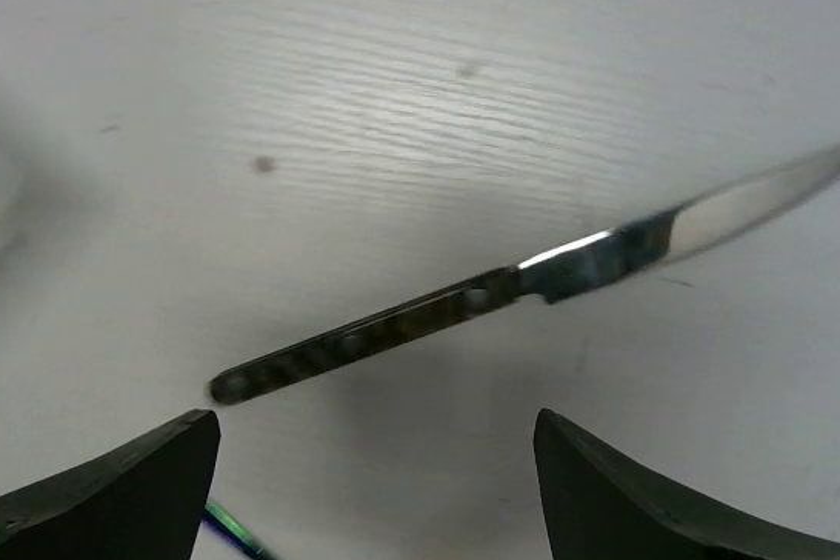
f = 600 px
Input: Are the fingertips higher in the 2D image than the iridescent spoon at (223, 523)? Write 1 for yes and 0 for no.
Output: 1
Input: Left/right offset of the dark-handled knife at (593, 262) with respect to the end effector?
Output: Right 2.8 in
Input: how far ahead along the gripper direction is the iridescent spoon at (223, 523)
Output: 0.8 in
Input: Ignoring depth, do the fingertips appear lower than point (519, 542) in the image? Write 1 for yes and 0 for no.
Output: 0
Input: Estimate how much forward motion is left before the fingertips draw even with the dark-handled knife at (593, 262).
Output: 2.8 in
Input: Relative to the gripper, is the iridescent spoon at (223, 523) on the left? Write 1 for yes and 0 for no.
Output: 1
